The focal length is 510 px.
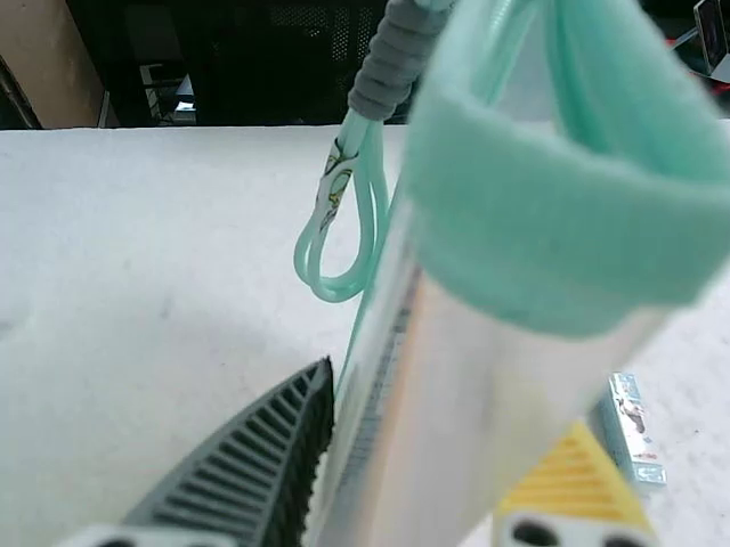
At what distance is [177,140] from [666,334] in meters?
0.38

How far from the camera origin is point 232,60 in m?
0.57

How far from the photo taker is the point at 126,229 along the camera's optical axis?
340 millimetres

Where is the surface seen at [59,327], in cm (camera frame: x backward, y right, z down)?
(-28.2, -16.7, 2.9)

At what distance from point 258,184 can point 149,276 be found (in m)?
0.11

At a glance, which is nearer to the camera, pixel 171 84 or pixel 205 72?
pixel 205 72

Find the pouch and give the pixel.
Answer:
[548, 218]

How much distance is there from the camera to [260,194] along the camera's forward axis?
377 mm

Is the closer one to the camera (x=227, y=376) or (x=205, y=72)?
(x=227, y=376)

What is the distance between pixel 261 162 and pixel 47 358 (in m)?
0.21

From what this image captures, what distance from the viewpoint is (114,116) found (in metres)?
1.29

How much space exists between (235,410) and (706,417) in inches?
9.67

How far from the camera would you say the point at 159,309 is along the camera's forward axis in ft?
0.97

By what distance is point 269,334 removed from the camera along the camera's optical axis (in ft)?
0.95

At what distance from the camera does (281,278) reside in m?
0.32

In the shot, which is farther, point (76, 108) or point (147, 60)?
point (147, 60)

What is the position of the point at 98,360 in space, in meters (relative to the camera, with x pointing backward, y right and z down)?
(-0.270, -0.140, 0.045)

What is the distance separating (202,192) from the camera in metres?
0.37
